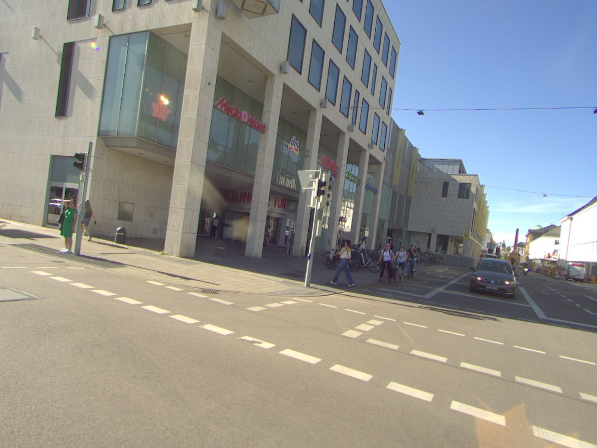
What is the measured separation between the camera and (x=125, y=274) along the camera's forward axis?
9.52 m

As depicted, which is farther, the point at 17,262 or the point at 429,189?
the point at 429,189

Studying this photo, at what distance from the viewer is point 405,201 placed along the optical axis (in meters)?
65.4

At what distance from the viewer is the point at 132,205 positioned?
19104 millimetres

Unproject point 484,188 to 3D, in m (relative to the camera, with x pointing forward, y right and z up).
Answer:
(64.81, 32.00, 5.81)

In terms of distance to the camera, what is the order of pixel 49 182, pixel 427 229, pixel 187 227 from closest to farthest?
pixel 187 227 → pixel 49 182 → pixel 427 229

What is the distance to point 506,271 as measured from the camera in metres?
17.1

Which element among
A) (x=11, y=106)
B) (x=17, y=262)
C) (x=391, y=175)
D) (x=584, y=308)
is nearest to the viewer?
(x=17, y=262)

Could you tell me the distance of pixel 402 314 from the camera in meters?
9.24

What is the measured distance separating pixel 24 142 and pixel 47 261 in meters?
13.3

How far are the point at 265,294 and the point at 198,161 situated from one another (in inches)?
290

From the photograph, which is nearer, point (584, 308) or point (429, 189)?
point (584, 308)

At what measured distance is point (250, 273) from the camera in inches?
522

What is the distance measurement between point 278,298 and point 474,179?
59.7 metres

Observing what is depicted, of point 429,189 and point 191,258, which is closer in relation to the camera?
point 191,258

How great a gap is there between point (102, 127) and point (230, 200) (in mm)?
14139

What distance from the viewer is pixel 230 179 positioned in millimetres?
22982

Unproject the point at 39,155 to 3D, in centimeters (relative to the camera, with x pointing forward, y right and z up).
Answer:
(1864, -1337, 340)

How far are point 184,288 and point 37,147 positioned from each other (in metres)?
15.6

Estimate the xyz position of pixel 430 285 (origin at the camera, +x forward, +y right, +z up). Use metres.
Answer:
(18.19, 6.42, -2.89)

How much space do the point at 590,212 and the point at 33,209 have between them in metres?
84.5

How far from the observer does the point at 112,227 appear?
715 inches

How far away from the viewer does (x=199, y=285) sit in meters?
9.50
